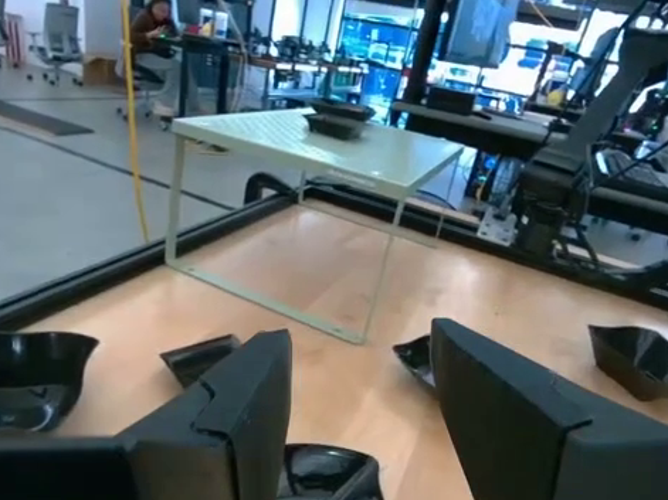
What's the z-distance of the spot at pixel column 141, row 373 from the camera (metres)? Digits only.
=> 0.33
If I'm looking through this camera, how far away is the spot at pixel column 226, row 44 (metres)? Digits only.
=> 4.05
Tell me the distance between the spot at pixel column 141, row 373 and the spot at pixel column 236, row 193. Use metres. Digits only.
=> 3.07
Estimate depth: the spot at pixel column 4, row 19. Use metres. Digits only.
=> 5.10
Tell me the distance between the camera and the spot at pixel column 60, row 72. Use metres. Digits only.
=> 5.44
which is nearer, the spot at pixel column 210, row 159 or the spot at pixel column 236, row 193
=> spot at pixel column 236, row 193
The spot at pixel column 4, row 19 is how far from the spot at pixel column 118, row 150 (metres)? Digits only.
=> 3.11
